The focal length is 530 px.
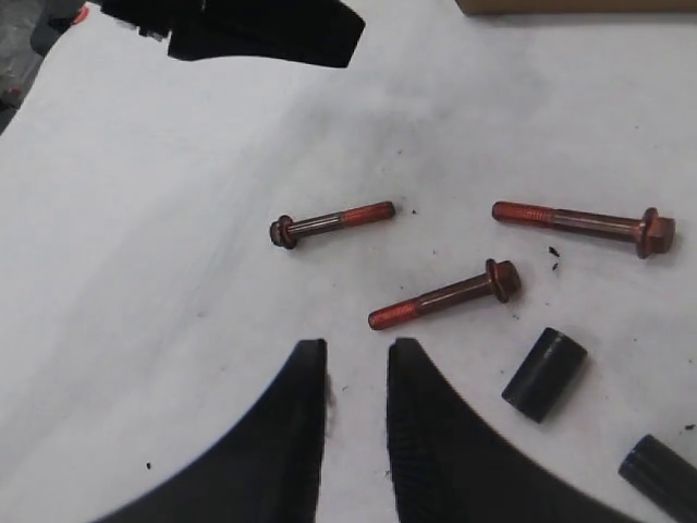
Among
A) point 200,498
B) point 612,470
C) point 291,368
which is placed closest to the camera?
point 200,498

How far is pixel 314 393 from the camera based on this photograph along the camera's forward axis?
93 millimetres

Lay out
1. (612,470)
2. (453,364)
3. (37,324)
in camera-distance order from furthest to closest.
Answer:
(37,324), (453,364), (612,470)

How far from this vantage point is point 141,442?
0.303m

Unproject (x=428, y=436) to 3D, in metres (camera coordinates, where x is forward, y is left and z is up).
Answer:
(0.079, -0.011, -0.029)

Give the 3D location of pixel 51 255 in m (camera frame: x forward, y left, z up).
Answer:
(0.430, 0.243, -0.013)

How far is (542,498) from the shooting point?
0.063 meters

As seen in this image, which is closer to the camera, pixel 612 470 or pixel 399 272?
pixel 612 470

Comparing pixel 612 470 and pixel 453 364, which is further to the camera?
pixel 453 364

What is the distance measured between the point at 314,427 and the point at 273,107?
12.03 inches

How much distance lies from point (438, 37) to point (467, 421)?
0.918 feet

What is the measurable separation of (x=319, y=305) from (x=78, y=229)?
250mm

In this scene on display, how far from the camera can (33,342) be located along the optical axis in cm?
39.4

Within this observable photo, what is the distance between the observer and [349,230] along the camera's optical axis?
0.293 m

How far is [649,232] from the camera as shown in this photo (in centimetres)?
20.4

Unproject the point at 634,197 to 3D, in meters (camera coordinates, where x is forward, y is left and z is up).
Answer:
(0.225, -0.117, 0.017)

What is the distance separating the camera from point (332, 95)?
13.55 inches

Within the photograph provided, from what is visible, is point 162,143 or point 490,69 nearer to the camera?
point 490,69

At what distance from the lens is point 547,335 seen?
0.207 m

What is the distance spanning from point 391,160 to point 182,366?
0.170 meters

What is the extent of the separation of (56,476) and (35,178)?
288 mm

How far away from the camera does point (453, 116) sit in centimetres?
29.0

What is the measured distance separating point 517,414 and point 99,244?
0.327m
